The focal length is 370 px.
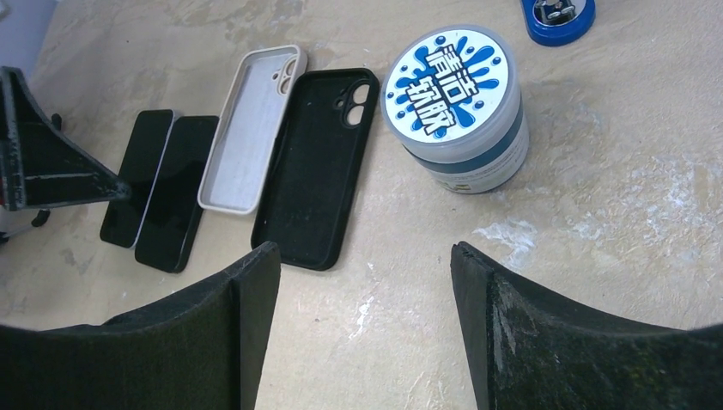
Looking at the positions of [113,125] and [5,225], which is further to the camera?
[5,225]

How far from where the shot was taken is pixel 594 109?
20.2cm

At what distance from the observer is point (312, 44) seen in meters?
0.324

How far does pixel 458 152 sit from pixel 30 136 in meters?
0.311

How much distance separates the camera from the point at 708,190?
0.168m

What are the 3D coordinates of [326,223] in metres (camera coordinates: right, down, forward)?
(-0.024, 0.013, 0.262)

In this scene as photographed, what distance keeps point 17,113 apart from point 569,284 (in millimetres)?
379

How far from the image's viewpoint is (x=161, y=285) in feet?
1.093

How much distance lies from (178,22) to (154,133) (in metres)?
0.153

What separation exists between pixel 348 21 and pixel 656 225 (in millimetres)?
261

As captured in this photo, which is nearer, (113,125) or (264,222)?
(264,222)

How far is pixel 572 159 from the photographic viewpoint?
0.658ft

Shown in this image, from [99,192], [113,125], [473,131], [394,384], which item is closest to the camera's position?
[473,131]

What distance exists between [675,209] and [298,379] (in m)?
0.233

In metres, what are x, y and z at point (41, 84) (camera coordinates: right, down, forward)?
(-0.504, -0.189, 0.597)

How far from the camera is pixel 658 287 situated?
16.7 cm

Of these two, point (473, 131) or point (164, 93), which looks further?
point (164, 93)

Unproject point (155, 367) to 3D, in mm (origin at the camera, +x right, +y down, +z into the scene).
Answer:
(-35, 28, 63)

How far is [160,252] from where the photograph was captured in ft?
1.103

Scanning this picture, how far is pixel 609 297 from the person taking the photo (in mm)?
176

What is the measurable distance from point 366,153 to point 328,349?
0.135 meters

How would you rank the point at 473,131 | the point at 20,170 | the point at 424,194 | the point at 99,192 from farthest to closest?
the point at 99,192, the point at 20,170, the point at 424,194, the point at 473,131

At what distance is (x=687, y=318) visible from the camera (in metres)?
0.160
